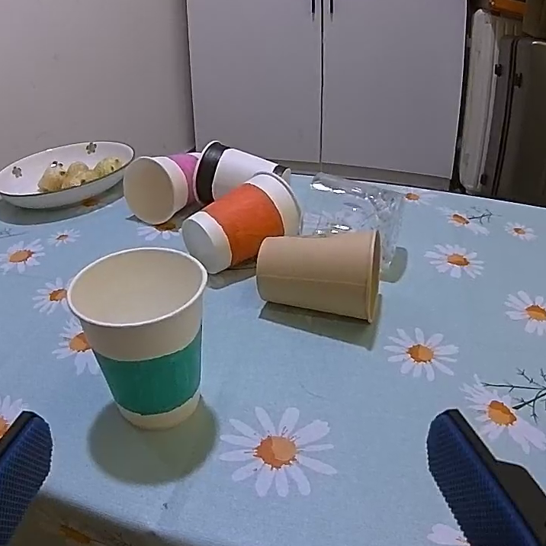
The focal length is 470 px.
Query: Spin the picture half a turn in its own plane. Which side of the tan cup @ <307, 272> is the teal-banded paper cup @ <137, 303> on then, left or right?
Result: right
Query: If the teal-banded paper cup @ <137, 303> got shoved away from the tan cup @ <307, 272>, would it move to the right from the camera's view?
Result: no
